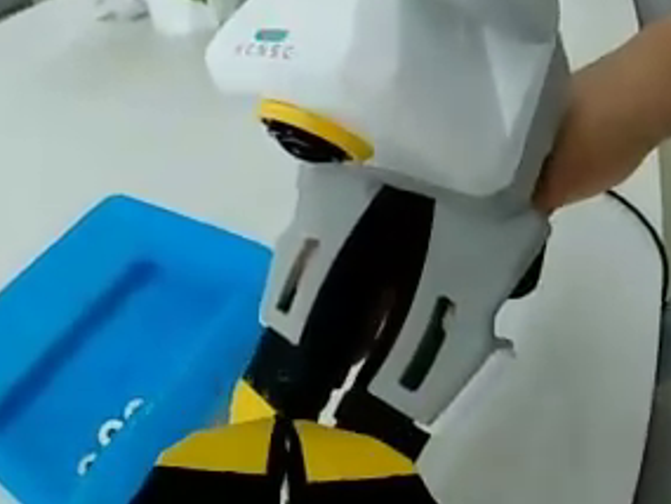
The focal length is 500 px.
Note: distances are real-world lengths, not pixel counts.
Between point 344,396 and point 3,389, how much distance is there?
20.9cm

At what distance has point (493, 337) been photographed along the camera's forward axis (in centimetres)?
12.8

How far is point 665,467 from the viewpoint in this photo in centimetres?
20.3

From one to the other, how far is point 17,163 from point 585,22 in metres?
0.79

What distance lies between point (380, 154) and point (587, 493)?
0.677ft

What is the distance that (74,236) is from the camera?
0.857ft

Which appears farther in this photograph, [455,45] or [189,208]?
[189,208]

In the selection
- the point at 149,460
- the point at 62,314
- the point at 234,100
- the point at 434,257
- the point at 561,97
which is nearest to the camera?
the point at 561,97

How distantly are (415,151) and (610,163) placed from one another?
0.11 m

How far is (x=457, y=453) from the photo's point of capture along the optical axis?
225mm

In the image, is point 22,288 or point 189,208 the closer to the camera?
point 22,288

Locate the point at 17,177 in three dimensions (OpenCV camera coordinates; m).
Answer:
(-0.293, -0.060, 0.389)

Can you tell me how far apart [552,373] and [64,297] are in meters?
0.28

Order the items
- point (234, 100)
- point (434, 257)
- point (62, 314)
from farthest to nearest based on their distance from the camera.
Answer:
1. point (234, 100)
2. point (62, 314)
3. point (434, 257)

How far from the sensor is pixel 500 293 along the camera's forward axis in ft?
0.41

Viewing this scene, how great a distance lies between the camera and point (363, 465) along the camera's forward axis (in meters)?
0.09

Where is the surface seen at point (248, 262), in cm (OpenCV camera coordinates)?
(-4.6, 0.6, 26.1)

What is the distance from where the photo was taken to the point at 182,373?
207 mm

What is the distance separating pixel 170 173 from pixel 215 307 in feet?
0.50

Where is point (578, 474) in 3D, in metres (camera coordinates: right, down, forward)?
(0.121, 0.114, 0.209)

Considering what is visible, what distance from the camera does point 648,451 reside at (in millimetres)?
217

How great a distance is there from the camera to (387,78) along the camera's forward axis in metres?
0.09

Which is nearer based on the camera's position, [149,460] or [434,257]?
[434,257]
